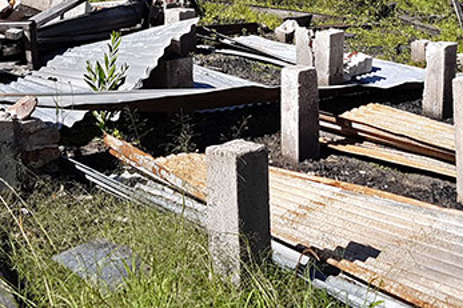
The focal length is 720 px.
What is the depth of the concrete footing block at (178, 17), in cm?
642.6
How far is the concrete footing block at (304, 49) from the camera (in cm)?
593.8
